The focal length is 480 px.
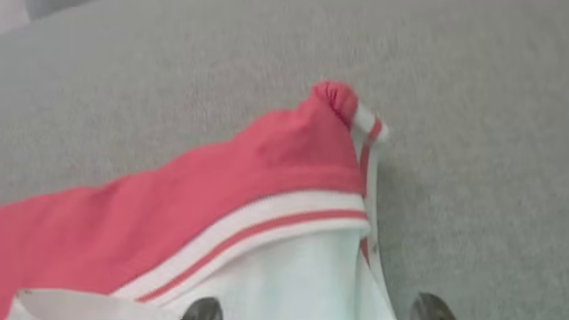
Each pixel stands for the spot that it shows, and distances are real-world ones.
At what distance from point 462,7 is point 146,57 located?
17.9 centimetres

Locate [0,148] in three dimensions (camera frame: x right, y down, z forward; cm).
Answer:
(-16.4, -0.6, 29.3)

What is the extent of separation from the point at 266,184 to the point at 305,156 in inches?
0.73

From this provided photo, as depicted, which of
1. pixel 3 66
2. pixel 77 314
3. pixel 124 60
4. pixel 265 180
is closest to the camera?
pixel 77 314

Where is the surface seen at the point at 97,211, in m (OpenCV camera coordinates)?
(-0.086, 0.024, 0.226)

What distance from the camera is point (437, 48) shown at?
252 millimetres

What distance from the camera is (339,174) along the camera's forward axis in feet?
0.597

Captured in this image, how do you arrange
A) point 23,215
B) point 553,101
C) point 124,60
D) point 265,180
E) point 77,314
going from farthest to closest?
point 124,60
point 23,215
point 553,101
point 265,180
point 77,314

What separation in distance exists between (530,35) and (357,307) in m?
0.163

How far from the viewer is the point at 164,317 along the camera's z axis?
16.7 cm

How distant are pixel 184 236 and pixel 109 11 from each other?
233 millimetres

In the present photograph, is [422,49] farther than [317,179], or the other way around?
[422,49]

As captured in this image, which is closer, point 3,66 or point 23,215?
point 23,215

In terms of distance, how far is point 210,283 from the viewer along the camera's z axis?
0.175 meters

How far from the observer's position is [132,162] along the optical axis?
253 millimetres

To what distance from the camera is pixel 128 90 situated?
0.293m

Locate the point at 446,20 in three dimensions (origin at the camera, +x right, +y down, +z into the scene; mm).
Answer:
(83, -70, 264)

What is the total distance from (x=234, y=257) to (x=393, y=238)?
0.214ft

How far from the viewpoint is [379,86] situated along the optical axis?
24.5 cm

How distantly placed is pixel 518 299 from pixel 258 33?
0.666 feet

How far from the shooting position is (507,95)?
0.223 m

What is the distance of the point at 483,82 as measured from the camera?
0.758ft

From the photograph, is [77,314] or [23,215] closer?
[77,314]
